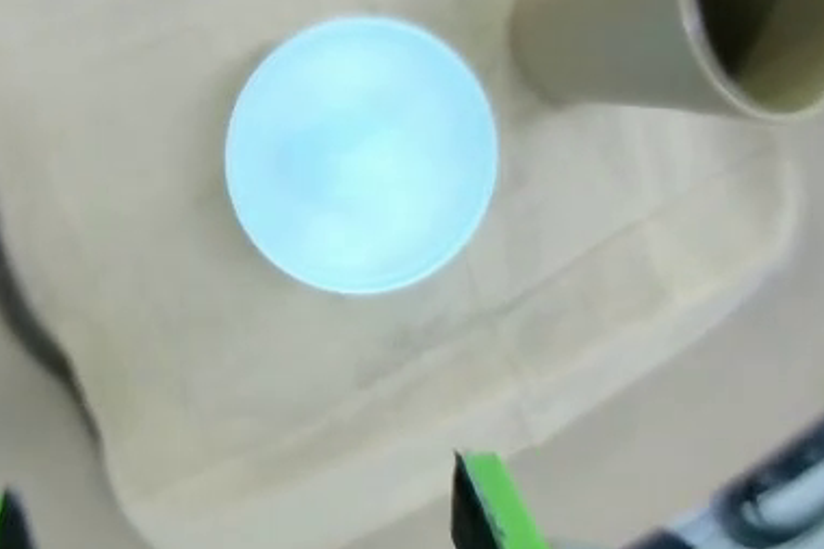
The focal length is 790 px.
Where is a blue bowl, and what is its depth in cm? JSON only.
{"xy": [361, 155], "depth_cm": 33.0}
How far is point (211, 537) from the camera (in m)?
0.390
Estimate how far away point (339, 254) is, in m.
0.328
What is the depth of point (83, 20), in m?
0.344
